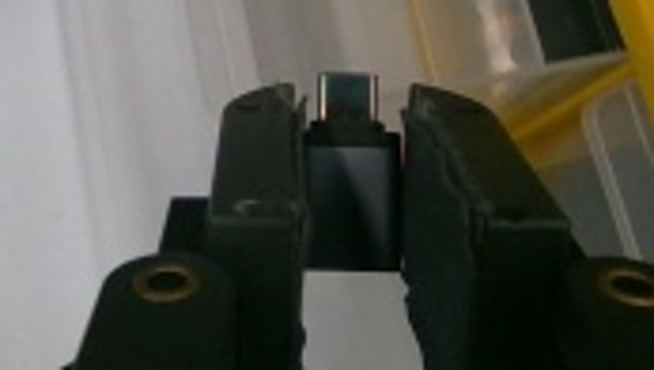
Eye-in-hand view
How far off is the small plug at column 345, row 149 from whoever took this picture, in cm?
The camera is 9.6cm from the small plug at column 345, row 149.
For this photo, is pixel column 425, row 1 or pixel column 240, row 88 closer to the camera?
Going with pixel column 240, row 88.
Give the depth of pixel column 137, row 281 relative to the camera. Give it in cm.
7.1cm, roughly.
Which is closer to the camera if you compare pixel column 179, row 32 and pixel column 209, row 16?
Pretty sure it's pixel column 209, row 16.
